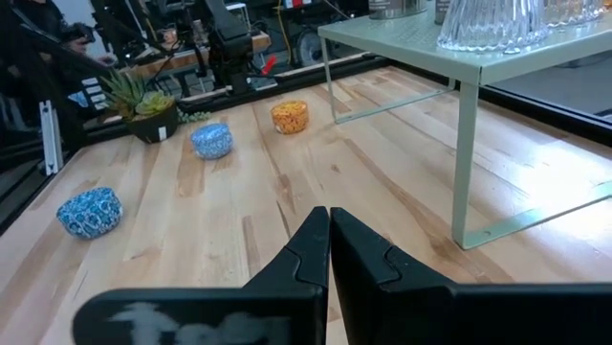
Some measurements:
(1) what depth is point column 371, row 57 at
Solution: That's 771mm.
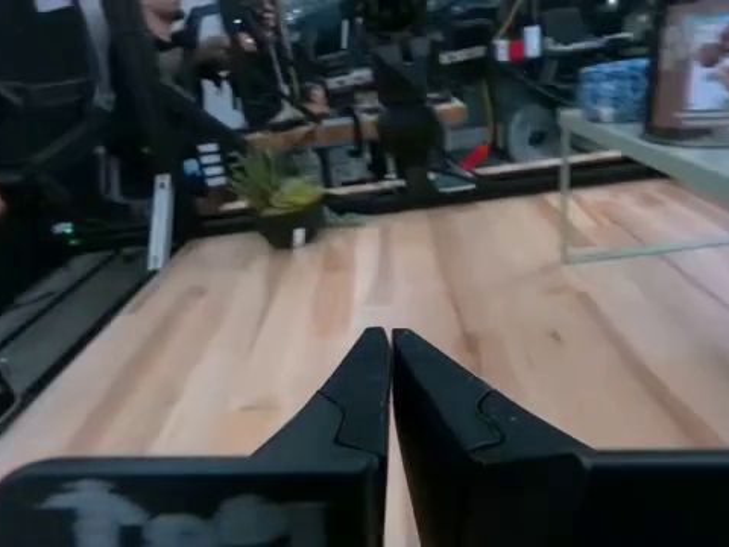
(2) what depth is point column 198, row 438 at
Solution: That's 345mm.
